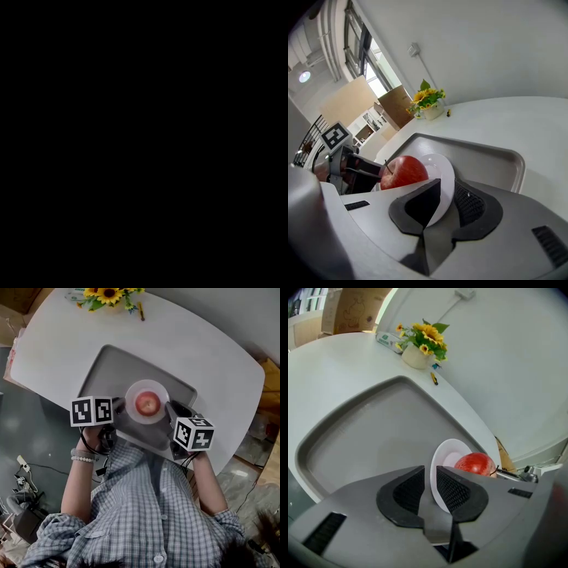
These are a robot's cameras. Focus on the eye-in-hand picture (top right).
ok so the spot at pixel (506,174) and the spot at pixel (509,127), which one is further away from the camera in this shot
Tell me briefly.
It's the spot at pixel (509,127).

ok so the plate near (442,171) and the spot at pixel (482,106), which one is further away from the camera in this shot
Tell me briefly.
It's the spot at pixel (482,106).

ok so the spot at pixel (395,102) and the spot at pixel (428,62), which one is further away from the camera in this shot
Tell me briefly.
It's the spot at pixel (395,102).

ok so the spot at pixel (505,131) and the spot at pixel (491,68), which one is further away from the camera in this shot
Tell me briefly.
It's the spot at pixel (491,68).

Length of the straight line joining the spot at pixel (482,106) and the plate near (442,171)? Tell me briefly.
I'd say 30.4 cm.

